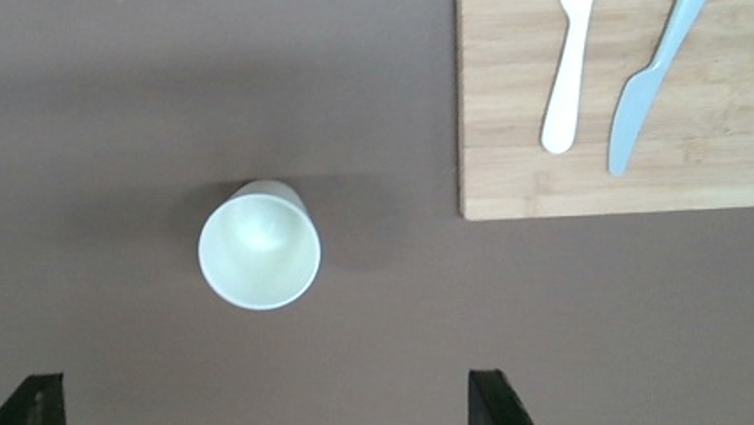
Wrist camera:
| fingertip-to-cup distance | 33.3cm. |
